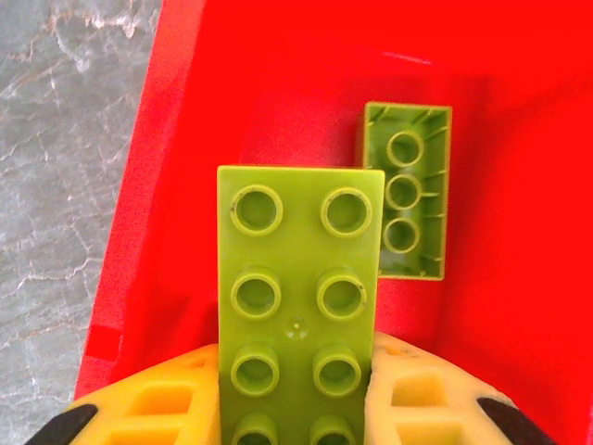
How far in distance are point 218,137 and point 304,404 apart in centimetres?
8.1

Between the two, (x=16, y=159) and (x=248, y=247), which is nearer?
(x=248, y=247)

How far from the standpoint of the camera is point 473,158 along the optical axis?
0.15 metres

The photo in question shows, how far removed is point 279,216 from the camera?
0.07 meters

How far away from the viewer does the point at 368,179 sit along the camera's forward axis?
0.07 m

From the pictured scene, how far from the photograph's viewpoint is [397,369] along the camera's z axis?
7.2 cm

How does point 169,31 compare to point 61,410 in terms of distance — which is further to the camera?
point 61,410

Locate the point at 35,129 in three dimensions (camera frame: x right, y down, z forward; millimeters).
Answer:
(-109, -40, 154)

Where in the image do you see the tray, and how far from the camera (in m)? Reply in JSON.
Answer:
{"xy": [157, 185], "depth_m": 0.079}

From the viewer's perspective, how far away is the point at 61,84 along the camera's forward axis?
15.4 cm

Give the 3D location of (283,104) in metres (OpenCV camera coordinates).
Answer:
(-0.003, -0.050, 0.154)

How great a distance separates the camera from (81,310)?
0.15 meters

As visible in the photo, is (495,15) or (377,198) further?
(495,15)

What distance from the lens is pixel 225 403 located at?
0.204 feet

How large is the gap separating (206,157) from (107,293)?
4.8 cm

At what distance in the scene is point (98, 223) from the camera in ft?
0.51

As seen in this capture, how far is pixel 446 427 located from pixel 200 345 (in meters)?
0.12

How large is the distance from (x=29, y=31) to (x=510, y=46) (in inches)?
7.60
